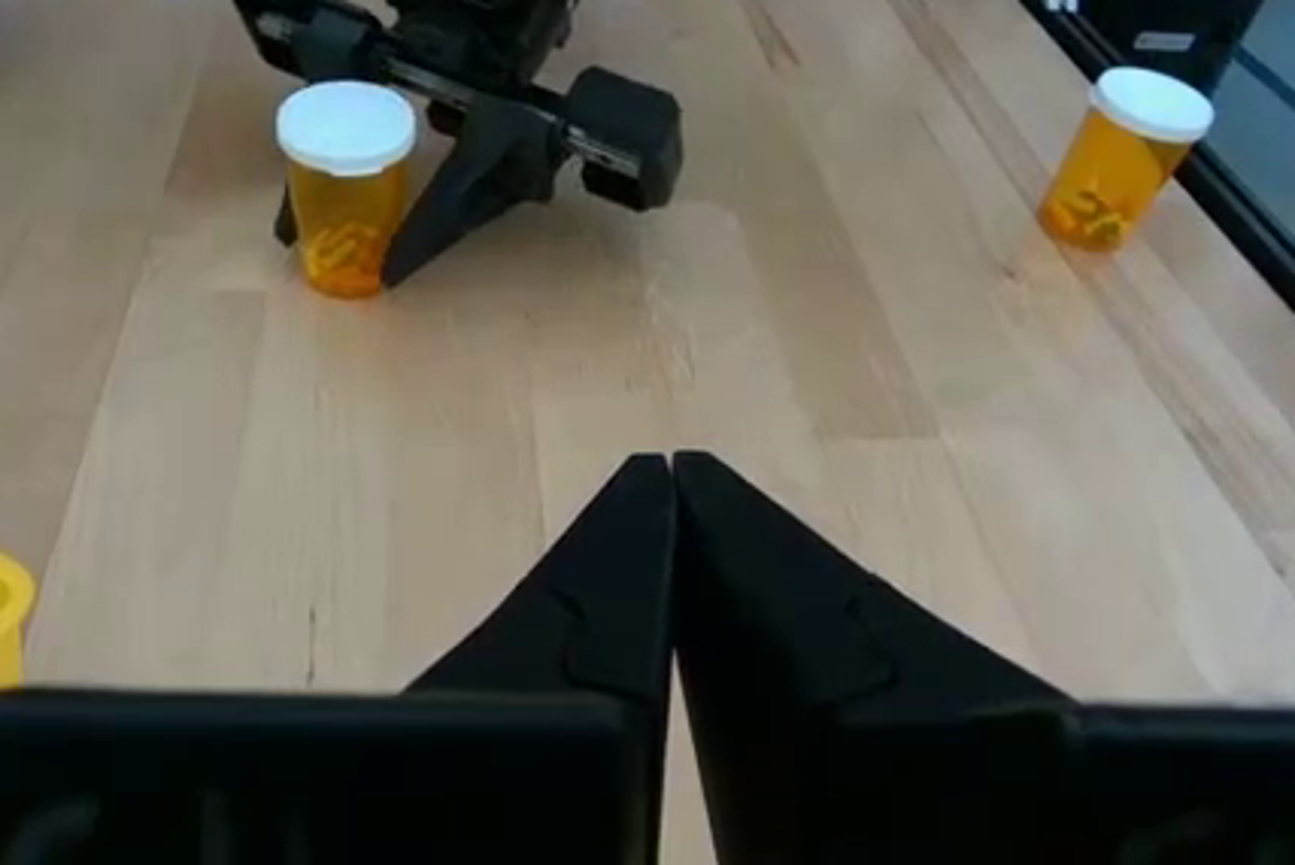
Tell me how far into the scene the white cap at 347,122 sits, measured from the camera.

32.1 cm

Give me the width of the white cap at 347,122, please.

4.4 cm

